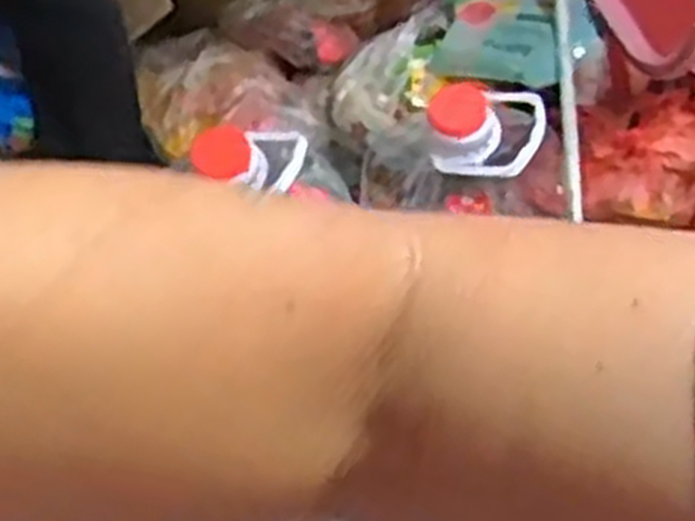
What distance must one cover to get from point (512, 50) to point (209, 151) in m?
0.503

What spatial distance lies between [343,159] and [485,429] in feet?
4.406

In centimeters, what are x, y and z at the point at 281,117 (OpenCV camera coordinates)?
(-8.8, -19.6, 158.9)

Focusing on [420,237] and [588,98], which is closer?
[420,237]

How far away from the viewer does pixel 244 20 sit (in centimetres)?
166.1

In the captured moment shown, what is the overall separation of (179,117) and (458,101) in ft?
1.787

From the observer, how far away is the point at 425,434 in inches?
9.71

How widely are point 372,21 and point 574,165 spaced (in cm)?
41.3

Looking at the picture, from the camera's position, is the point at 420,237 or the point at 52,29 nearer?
the point at 420,237

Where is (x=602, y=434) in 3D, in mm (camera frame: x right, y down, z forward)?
(51, 35, 233)

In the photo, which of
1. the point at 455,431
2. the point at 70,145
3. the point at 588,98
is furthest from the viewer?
the point at 70,145

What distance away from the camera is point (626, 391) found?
0.764 ft

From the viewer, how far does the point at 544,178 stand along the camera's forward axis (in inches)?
55.30

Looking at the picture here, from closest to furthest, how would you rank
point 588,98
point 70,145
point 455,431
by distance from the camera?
point 455,431
point 588,98
point 70,145

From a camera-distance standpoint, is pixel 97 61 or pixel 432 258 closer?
pixel 432 258

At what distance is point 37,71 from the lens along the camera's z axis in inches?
64.43

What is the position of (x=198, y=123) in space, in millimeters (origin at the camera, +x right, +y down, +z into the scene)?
(-211, -198, 1688)

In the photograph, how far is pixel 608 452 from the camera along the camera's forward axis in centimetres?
23.3

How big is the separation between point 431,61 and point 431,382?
1.394 meters

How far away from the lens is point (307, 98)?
1.599 meters

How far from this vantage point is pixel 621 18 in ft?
4.777

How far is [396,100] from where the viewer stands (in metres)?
1.549

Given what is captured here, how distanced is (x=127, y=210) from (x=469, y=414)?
79 millimetres
